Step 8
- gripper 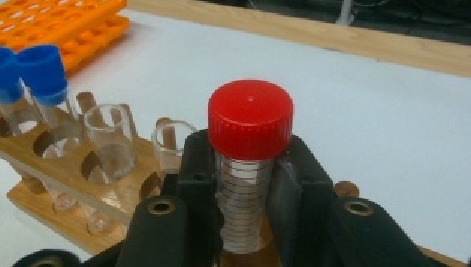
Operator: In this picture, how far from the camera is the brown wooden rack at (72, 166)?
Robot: Approximately 12.7 centimetres.
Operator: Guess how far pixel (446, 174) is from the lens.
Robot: Its depth is about 22.9 centimetres.
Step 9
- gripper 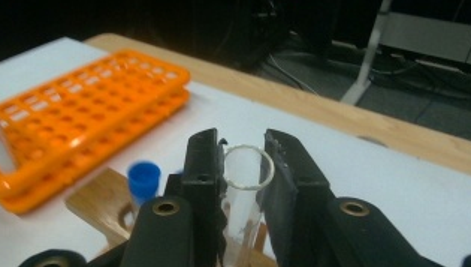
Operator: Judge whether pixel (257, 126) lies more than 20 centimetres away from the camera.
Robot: yes
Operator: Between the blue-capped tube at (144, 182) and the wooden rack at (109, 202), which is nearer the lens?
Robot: The blue-capped tube is nearer.
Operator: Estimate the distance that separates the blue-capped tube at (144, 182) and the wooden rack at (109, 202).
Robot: Best guess: 4.6 centimetres.
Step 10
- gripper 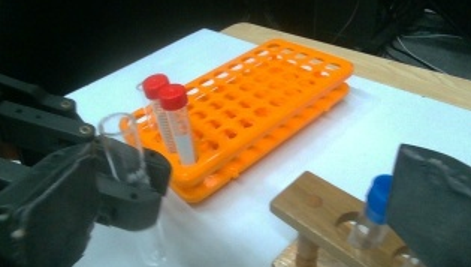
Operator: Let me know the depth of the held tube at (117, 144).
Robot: Estimated at 13.2 centimetres.
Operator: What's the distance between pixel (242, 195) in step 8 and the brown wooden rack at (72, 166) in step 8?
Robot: Somewhere around 8.2 centimetres.
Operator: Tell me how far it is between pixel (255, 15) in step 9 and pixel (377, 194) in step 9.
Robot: Straight line: 153.6 centimetres.
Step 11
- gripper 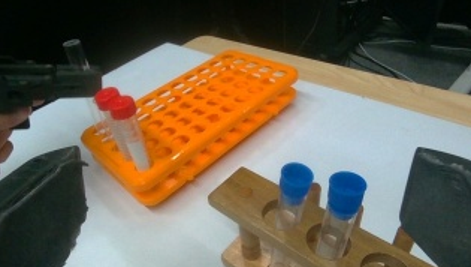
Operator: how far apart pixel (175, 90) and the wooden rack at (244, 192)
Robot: approx 22.3 centimetres
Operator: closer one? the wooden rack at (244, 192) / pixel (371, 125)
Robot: That's the wooden rack at (244, 192).
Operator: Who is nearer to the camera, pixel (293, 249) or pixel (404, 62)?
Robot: Pixel (293, 249) is nearer.
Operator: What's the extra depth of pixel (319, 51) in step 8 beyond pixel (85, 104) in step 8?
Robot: Roughly 15.9 centimetres farther from the camera.
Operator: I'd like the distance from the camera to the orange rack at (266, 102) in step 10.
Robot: Close to 33.2 centimetres.
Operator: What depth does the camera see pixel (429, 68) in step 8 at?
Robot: 34.9 centimetres from the camera.
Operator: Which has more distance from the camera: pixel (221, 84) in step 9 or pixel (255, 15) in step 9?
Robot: Farther: pixel (255, 15) in step 9
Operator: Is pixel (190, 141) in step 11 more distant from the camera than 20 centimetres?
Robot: yes
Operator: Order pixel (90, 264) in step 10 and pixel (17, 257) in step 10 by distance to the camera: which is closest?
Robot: Pixel (17, 257) in step 10 is nearer the lens.
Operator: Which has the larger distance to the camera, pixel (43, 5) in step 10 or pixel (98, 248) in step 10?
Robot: Pixel (43, 5) in step 10 is more distant.
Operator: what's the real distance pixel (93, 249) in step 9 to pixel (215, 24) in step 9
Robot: Best guess: 144.1 centimetres.
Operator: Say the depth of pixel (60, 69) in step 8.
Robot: Roughly 11.8 centimetres.
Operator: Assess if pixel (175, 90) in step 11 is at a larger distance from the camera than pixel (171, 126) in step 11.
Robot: yes
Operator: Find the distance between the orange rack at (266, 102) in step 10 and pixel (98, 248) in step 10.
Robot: Looks like 20.9 centimetres.
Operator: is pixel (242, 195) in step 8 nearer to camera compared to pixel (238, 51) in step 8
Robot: yes
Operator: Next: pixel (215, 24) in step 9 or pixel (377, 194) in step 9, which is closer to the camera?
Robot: Closer: pixel (377, 194) in step 9
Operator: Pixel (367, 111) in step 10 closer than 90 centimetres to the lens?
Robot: yes
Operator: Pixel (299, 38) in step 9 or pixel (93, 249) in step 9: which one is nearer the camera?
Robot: Pixel (93, 249) in step 9 sits closer.
